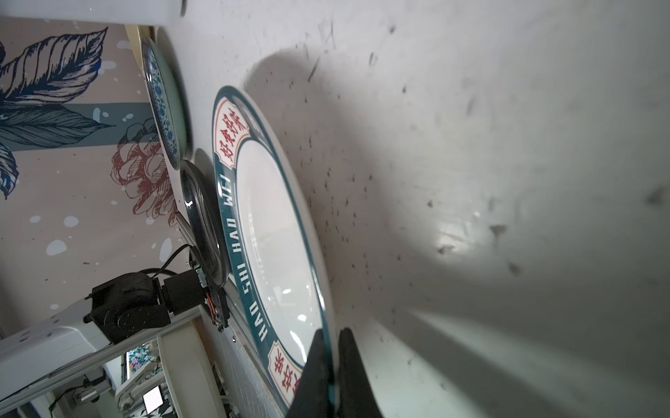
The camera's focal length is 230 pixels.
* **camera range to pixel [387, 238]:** 0.087 m
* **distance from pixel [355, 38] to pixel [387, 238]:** 0.064 m
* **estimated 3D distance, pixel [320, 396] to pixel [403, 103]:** 0.079 m
